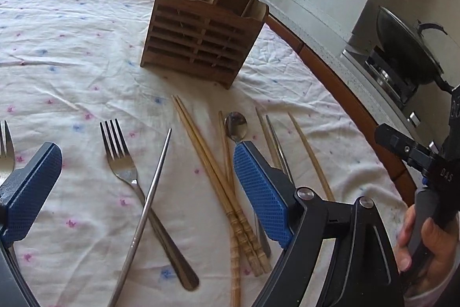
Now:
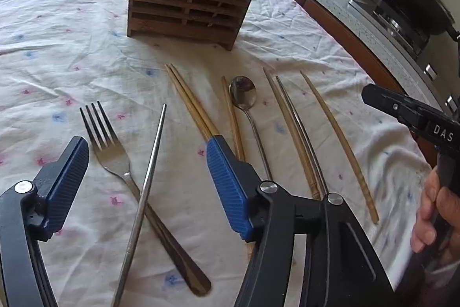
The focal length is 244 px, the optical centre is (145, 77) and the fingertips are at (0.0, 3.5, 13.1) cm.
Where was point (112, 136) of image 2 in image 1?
[124, 149]
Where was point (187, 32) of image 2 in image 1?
[193, 69]
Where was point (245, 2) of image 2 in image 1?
[246, 49]
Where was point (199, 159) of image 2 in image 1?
[194, 176]
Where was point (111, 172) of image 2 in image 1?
[121, 179]
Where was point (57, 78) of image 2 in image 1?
[78, 94]
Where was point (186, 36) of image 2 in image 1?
[192, 72]
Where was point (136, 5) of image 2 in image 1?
[152, 40]
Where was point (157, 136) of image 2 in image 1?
[162, 154]
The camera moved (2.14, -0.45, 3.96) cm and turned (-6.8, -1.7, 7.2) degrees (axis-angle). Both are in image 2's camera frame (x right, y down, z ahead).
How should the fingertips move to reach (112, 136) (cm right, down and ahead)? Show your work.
Same point in image 1: (124, 149)
Lens distortion: small
Without the rotation = (124, 149) rotated by (6.8, 1.7, -7.2) degrees = (139, 120)
Parallax in x = 139 - 112 = 27 px
Pixels from centre = 139 - 145 = -6 px
Depth = (focal length * move right - pixels from centre * move ahead) / parallax = (244 * 2.14 - (-6) * 3.96) / 27 = (522.16 - (-23.76)) / 27 = 545.92 / 27 = 20.2 cm
Right of the camera = (x - centre x) * depth / focal length = (112 - 145) * 20.2 / 244 = -2.7 cm
Down from the camera = (y - centre y) * depth / focal length = (136 - 77) * 20.2 / 244 = 4.9 cm
Offset = (right, down, depth) - fingertips = (-2.7, 4.9, 20.2) - (0.0, 3.5, 13.1) = (-2.7, 1.4, 7.1) cm
Would closing now pinch that exact spot? no
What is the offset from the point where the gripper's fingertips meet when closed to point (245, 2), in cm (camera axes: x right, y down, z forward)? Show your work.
Same point in image 1: (246, 49)
Lens distortion: too large to triangulate
Depth: about 26.3 cm
Right of the camera: about 11.9 cm
Down from the camera: about -8.9 cm
Offset = (right, down, depth) - fingertips = (11.9, -8.9, 26.3) - (0.0, 3.5, 13.1) = (11.9, -12.4, 13.2) cm
Would closing now pinch that exact spot? no
